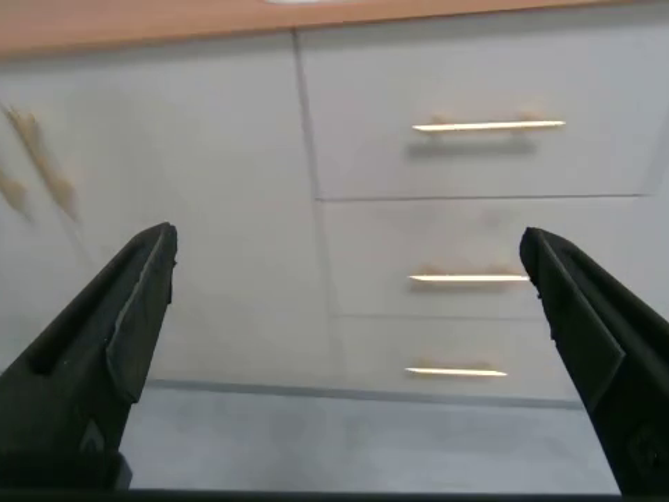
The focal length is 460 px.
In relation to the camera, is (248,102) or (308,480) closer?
(248,102)

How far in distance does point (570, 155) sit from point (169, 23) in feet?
1.444

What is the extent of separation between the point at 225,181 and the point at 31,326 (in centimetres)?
54.1

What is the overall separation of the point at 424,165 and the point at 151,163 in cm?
32.9

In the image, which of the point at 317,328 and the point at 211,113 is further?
the point at 317,328

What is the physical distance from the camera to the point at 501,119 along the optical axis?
48.0 centimetres

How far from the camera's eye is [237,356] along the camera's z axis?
0.818m

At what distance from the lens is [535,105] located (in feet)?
1.536

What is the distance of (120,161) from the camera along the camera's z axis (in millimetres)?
550

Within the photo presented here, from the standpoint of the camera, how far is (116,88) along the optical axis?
19.16 inches

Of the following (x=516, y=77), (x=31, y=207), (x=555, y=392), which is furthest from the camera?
(x=555, y=392)

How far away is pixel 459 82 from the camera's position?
1.503 feet

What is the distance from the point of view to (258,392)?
3.278 ft

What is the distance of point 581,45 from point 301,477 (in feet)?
2.643

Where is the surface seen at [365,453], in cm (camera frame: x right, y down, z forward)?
(6.0, 38.9, 87.2)

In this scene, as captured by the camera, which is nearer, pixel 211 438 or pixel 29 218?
pixel 29 218

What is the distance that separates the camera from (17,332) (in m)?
0.830

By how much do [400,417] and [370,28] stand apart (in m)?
0.735

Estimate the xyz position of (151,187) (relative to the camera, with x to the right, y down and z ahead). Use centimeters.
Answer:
(-23.6, -8.2, 57.5)

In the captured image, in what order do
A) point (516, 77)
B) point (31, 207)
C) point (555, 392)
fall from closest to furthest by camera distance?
1. point (516, 77)
2. point (31, 207)
3. point (555, 392)

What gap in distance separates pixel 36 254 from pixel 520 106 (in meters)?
0.695

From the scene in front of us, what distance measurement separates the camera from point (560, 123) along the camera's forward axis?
1.563 ft

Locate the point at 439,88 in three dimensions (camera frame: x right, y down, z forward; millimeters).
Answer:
(107, -165, 464)
